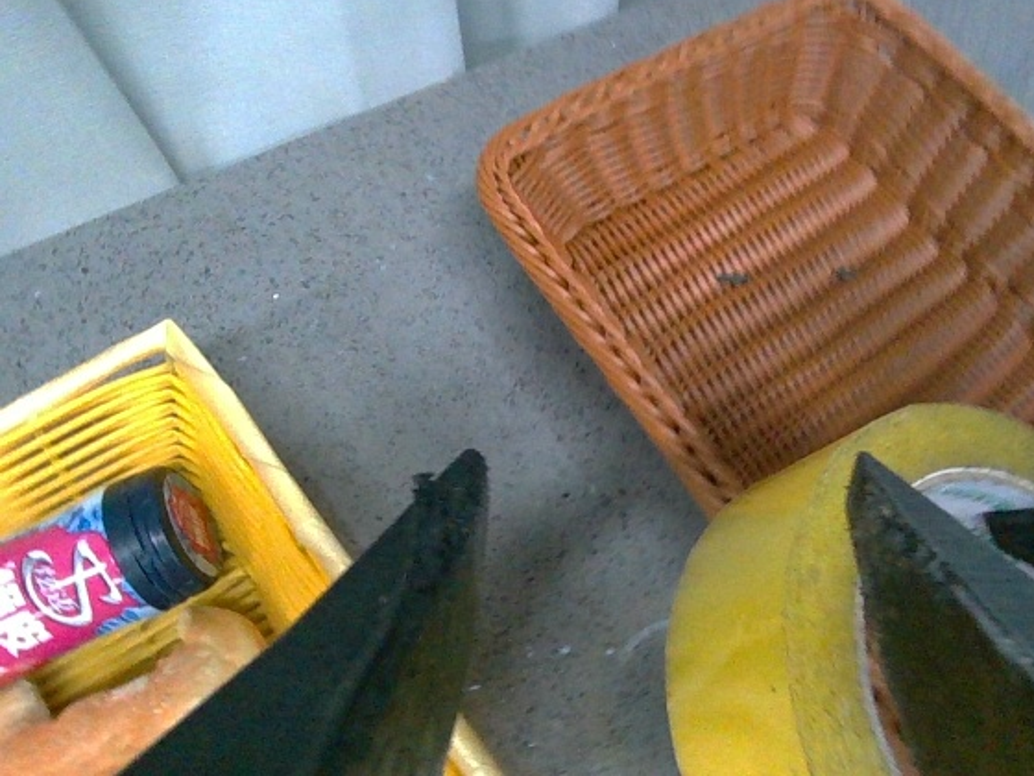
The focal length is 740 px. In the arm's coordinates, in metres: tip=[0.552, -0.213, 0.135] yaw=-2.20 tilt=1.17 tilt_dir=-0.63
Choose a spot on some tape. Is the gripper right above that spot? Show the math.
Tape: pixel (765, 654)
Going straight down, the gripper lands at: (598, 738)
Offset right in the image ≈ 0.022 m
Offset up in the image ≈ -0.012 m, after correcting for the viewing angle (in raw pixels, the point is above the landing spot)
Image right, in the arm's axes = (cos(yaw), sin(yaw)) = (cos(-2.20), sin(-2.20)) = (-0.589, -0.808)
Image up, in the arm's axes = (-sin(yaw), cos(yaw)) = (0.808, -0.589)
Move = offset right × image right + offset up × image up = 0.022 × (-0.589, -0.808) + (-0.012) × (0.808, -0.589) = (-0.023, -0.011) m
New position = tip + move = (0.552, -0.213) + (-0.023, -0.011) = (0.529, -0.224) m
Length of the move = √((-0.023)² + (-0.011)²) = 0.025 m
Lined up (within 0.02 m)? 0.025 ≥ 0.02, so no
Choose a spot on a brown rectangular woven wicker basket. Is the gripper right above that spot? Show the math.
Brown rectangular woven wicker basket: pixel (798, 230)
Going straight down, the gripper lands at: (598, 738)
Offset right in the image ≈ 0.099 m
Offset up in the image ≈ 0.224 m
Image right, in the arm's axes = (cos(yaw), sin(yaw)) = (cos(-2.20), sin(-2.20)) = (-0.589, -0.808)
Image up, in the arm's axes = (-sin(yaw), cos(yaw)) = (0.808, -0.589)
Move = offset right × image right + offset up × image up = 0.099 × (-0.589, -0.808) + 0.224 × (0.808, -0.589) = (0.123, -0.212) m
New position = tip + move = (0.552, -0.213) + (0.123, -0.212) = (0.675, -0.425) m
Length of the move = √(0.123² + (-0.212)²) = 0.245 m
Lined up (within 0.02 m)? 0.245 ≥ 0.02, so no
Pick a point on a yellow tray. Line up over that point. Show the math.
Yellow tray: pixel (141, 407)
Going straight down, the gripper lands at: (598, 738)
Offset right in the image ≈ -0.169 m
Offset up in the image ≈ 0.092 m
Image right, in the arm's axes = (cos(yaw), sin(yaw)) = (cos(-2.20), sin(-2.20)) = (-0.589, -0.808)
Image up, in the arm's axes = (-sin(yaw), cos(yaw)) = (0.808, -0.589)
Move = offset right × image right + offset up × image up = -0.169 × (-0.589, -0.808) + 0.092 × (0.808, -0.589) = (0.174, 0.082) m
New position = tip + move = (0.552, -0.213) + (0.174, 0.082) = (0.726, -0.131) m
Length of the move = √(0.174² + 0.082²) = 0.192 m
Lined up before the move (within 0.02 m)? 0.192 ≥ 0.02, so no
